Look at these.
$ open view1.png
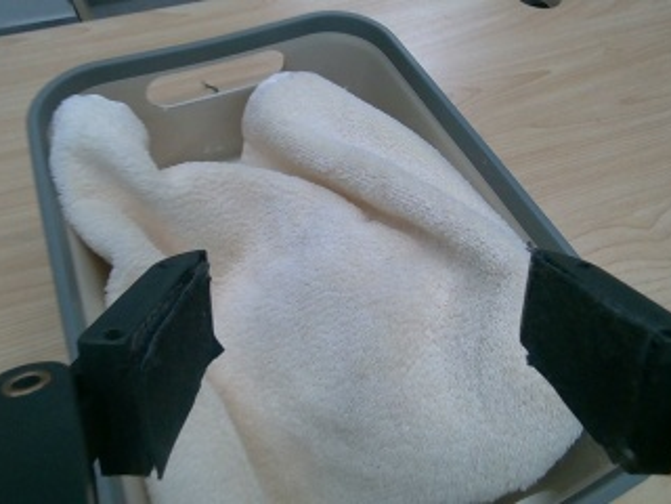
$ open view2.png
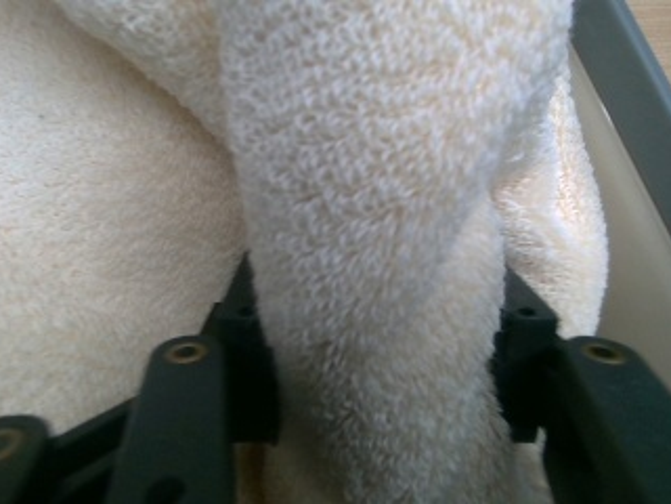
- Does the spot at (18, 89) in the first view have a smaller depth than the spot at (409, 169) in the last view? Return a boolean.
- False
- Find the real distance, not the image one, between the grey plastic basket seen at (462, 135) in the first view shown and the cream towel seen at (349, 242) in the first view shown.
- 0.083m
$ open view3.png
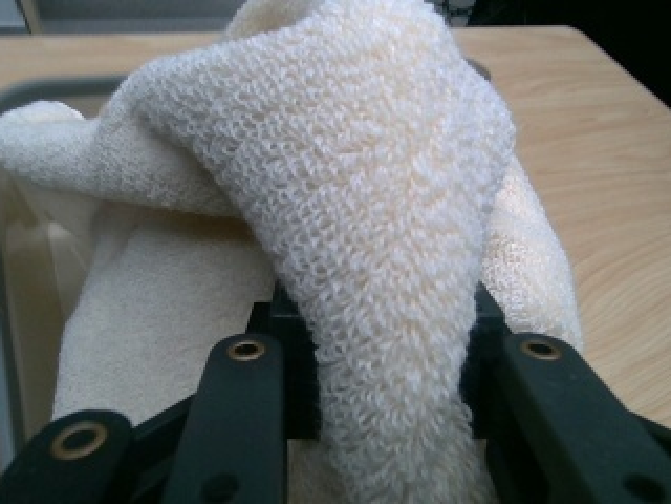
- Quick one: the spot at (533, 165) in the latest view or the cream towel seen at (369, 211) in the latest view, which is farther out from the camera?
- The spot at (533, 165) in the latest view
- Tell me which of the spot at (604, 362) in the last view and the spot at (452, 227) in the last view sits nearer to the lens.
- The spot at (452, 227) in the last view
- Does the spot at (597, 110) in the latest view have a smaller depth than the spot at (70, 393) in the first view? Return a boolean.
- False
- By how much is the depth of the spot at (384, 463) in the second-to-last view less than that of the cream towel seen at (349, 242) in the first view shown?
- 0.133m
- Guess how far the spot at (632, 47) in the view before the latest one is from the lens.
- 0.099m
